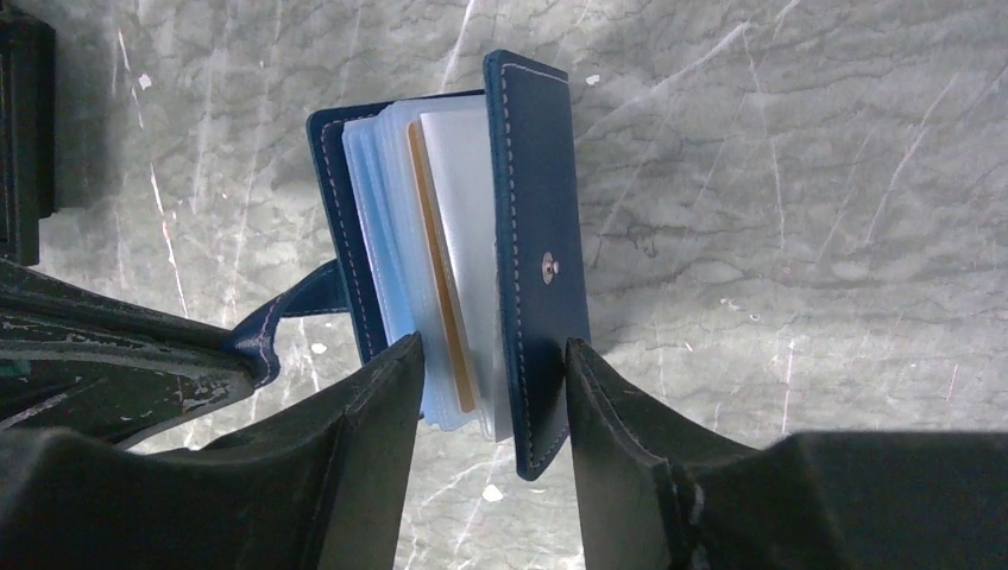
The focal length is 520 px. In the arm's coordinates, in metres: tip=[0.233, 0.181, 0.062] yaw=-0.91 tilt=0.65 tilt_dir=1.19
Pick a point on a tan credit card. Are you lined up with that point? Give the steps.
Tan credit card: at (449, 305)
Spot straight below the gripper: (493, 347)
Gap right in the picture ≈ -0.009 m
Gap up in the picture ≈ 0.015 m
Picture right, in the arm's axes = (cos(yaw), sin(yaw)) = (cos(-0.91), sin(-0.91)) = (0.614, -0.790)
Picture up, in the arm's axes = (-sin(yaw), cos(yaw)) = (0.790, 0.614)
Move = gap right × picture right + gap up × picture up = -0.009 × (0.614, -0.790) + 0.015 × (0.790, 0.614) = (0.006, 0.016) m
Target = tip + move = (0.233, 0.181) + (0.006, 0.016) = (0.239, 0.197) m
Length of the move = √(0.006² + 0.016²) = 0.017 m
Lined up (within 0.02 m)? 0.017 < 0.02, so yes
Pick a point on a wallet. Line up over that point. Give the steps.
Wallet: at (446, 166)
Spot straight below the gripper: (493, 347)
Gap right in the picture ≈ -0.007 m
Gap up in the picture ≈ 0.051 m
Picture right, in the arm's axes = (cos(yaw), sin(yaw)) = (cos(-0.91), sin(-0.91)) = (0.614, -0.790)
Picture up, in the arm's axes = (-sin(yaw), cos(yaw)) = (0.790, 0.614)
Move = gap right × picture right + gap up × picture up = -0.007 × (0.614, -0.790) + 0.051 × (0.790, 0.614) = (0.036, 0.037) m
Target = tip + move = (0.233, 0.181) + (0.036, 0.037) = (0.269, 0.218) m
Length of the move = √(0.036² + 0.037²) = 0.052 m
Already lined up (within 0.02 m)? 0.052 ≥ 0.02, so no
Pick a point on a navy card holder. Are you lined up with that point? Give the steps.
Navy card holder: at (536, 228)
Spot straight below the gripper: (493, 347)
Gap right in the picture ≈ 0.014 m
Gap up in the picture ≈ 0.036 m
Picture right, in the arm's axes = (cos(yaw), sin(yaw)) = (cos(-0.91), sin(-0.91)) = (0.614, -0.790)
Picture up, in the arm's axes = (-sin(yaw), cos(yaw)) = (0.790, 0.614)
Move = gap right × picture right + gap up × picture up = 0.014 × (0.614, -0.790) + 0.036 × (0.790, 0.614) = (0.037, 0.011) m
Target = tip + move = (0.233, 0.181) + (0.037, 0.011) = (0.270, 0.192) m
Length of the move = √(0.037² + 0.011²) = 0.039 m
Lined up (within 0.02 m)? 0.039 ≥ 0.02, so no
